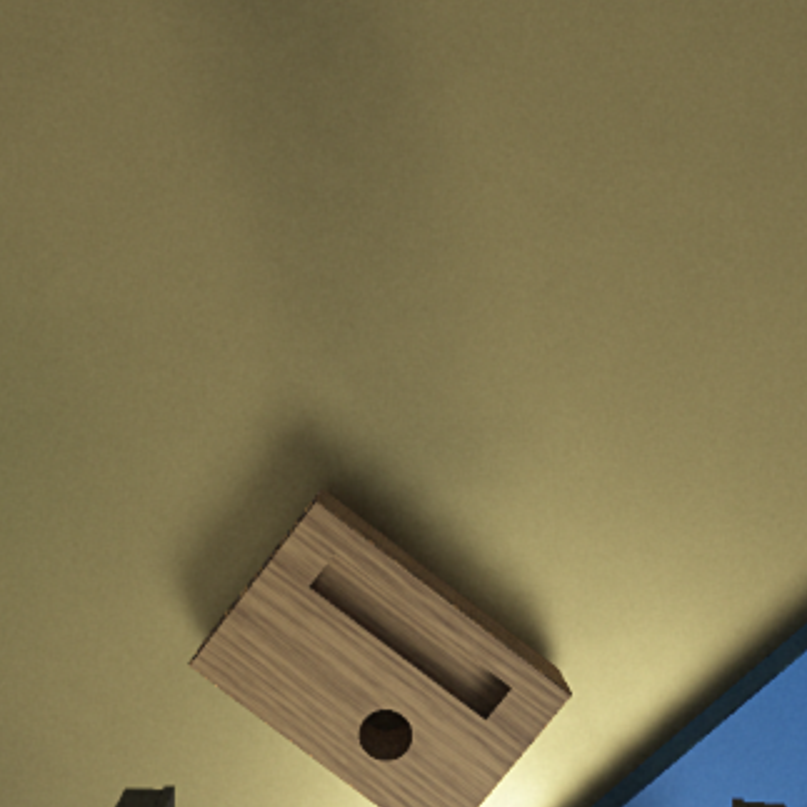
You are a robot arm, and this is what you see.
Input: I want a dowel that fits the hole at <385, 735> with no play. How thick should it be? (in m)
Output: about 0.013m
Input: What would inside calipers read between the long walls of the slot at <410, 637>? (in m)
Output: about 0.011m
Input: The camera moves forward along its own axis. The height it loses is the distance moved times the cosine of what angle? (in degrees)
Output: about 3°
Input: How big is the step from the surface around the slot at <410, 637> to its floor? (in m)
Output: about 0.006m
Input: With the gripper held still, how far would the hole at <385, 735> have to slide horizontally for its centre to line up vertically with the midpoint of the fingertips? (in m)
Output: about 0.036m
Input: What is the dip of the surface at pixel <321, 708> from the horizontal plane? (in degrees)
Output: about 0°
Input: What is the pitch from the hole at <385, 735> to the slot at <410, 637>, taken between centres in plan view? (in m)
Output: about 0.026m
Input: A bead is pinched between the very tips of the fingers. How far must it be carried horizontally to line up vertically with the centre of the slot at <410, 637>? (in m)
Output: about 0.011m
